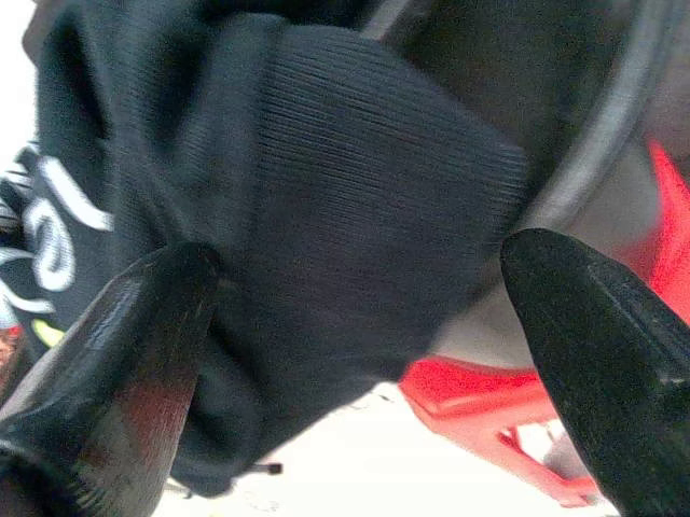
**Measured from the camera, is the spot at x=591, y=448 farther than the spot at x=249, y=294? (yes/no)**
no

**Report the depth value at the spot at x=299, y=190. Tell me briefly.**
Maybe 8.9 centimetres.

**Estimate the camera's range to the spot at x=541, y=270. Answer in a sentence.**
I'd say 8.4 centimetres.

